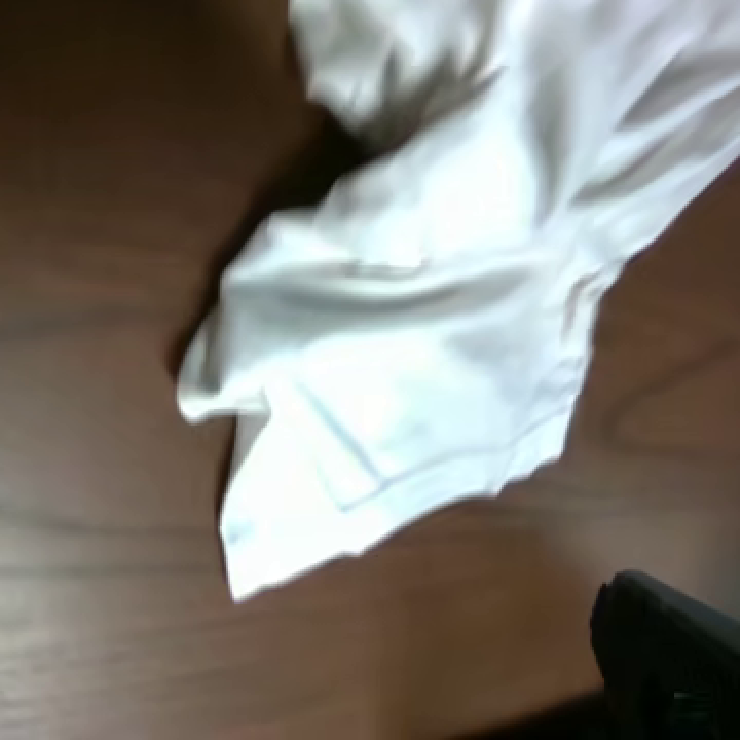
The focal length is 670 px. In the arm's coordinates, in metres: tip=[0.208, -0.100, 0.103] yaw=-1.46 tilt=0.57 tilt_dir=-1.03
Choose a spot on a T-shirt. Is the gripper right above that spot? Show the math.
T-shirt: at (422, 352)
Spot straight below the gripper: (79, 408)
Gap right in the picture ≈ 0.123 m
Gap up in the picture ≈ 0.006 m
Picture right, in the arm's axes = (cos(yaw), sin(yaw)) = (cos(-1.46), sin(-1.46)) = (0.111, -0.994)
Picture up, in the arm's axes = (-sin(yaw), cos(yaw)) = (0.994, 0.111)
Move = gap right × picture right + gap up × picture up = 0.123 × (0.111, -0.994) + 0.006 × (0.994, 0.111) = (0.020, -0.122) m
Target = tip + move = (0.208, -0.100) + (0.020, -0.122) = (0.228, -0.222) m
Distance to move = √(0.020² + (-0.122)²) = 0.124 m
Lined up (within 0.02 m)? 0.124 ≥ 0.02, so no
